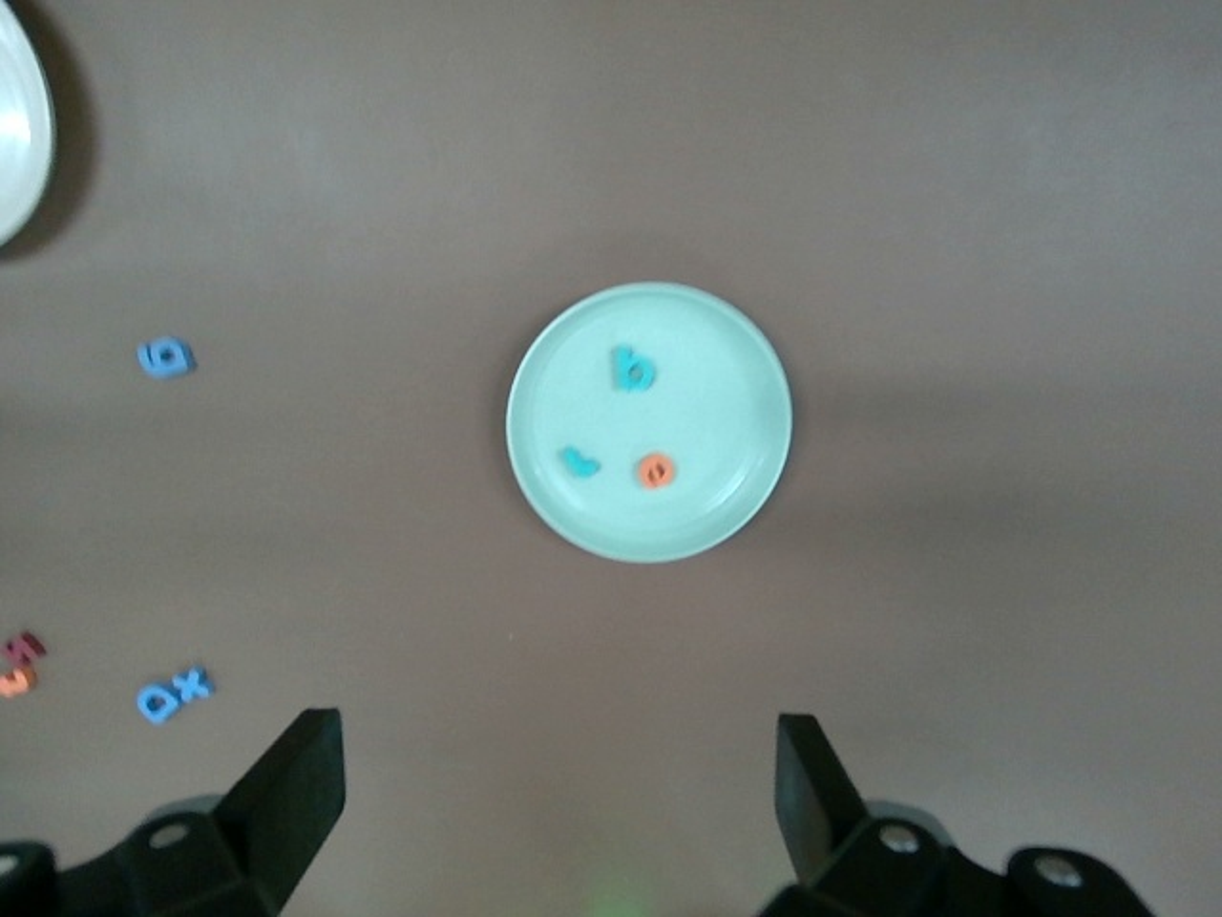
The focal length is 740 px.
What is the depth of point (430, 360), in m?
0.53
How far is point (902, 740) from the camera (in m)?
0.61
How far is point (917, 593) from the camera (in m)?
0.57
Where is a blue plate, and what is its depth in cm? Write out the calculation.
Position in the image: (652, 411)
Endpoints: (506, 422), (791, 422)
Span in the image = 791 − 506 = 285 px
Physical span ≈ 19.8 cm
Depth = focal length × physical span / span in the image = 740 × 19.8 / 285 = 51.4 cm
